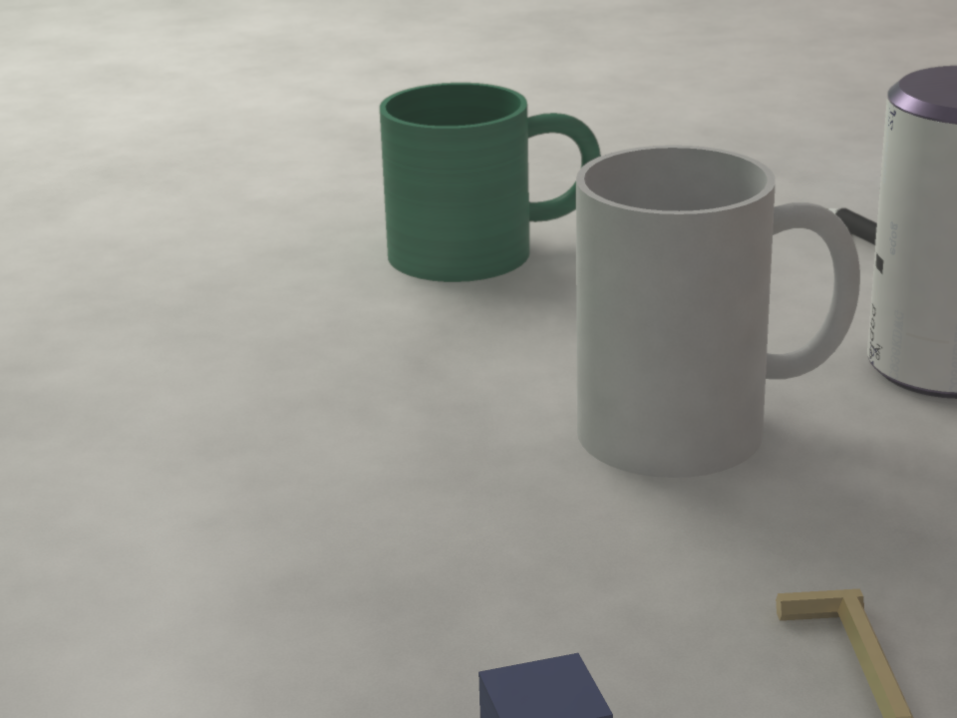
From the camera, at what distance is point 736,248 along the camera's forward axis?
24.37 inches

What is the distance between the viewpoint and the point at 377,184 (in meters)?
0.95

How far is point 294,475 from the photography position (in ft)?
2.18

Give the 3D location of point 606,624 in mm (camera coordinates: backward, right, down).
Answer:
(-570, 42, 87)

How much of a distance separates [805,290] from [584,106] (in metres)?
0.30

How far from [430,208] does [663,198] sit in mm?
162

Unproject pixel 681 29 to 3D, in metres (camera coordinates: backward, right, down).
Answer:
(-1.208, 0.141, -0.229)

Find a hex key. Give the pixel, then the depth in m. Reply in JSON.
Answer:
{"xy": [857, 636], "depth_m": 0.548}

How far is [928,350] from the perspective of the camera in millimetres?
695

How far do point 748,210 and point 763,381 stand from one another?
77 millimetres

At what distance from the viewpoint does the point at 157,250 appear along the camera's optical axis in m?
0.87

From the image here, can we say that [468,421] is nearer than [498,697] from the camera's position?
No

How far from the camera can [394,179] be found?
2.684ft

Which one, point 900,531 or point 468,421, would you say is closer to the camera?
point 900,531

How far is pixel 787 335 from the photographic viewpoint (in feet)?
2.50

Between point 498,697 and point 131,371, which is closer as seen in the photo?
point 498,697

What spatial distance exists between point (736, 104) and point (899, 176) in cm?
38.7

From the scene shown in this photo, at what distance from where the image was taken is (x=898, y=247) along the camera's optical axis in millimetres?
689
